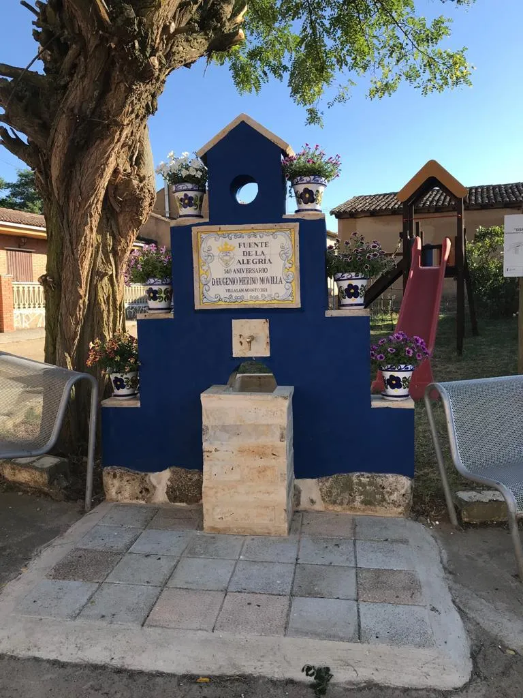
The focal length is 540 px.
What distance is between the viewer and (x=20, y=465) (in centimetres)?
449

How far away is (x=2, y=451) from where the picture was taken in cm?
379

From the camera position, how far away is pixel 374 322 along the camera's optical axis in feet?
52.2

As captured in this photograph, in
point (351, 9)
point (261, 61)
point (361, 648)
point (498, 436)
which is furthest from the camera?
point (261, 61)

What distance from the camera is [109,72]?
167 inches

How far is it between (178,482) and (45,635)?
1.58 meters

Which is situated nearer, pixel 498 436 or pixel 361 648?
pixel 361 648

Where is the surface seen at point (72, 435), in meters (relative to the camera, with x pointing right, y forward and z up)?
(-1.70, 4.90, -0.78)

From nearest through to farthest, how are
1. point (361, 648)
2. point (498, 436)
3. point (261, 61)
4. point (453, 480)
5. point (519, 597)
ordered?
point (361, 648) → point (519, 597) → point (498, 436) → point (453, 480) → point (261, 61)

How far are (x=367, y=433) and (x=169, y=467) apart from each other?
1.49m

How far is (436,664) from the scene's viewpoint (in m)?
2.38

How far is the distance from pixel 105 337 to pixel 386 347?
99.6 inches

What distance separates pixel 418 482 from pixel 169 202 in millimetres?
22085

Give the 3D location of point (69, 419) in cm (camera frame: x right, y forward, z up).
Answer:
(-172, 488, -63)

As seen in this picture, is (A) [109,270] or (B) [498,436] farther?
(A) [109,270]

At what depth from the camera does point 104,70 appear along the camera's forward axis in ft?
13.9

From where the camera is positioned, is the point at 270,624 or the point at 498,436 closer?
the point at 270,624

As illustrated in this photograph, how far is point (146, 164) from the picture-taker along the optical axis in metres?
5.11

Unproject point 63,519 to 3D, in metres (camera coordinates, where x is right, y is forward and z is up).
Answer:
(-1.45, 3.99, -1.25)

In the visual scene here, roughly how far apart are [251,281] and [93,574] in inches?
83.6

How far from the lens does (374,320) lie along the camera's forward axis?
648 inches

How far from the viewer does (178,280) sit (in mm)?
3980

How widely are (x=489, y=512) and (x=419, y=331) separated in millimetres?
5529
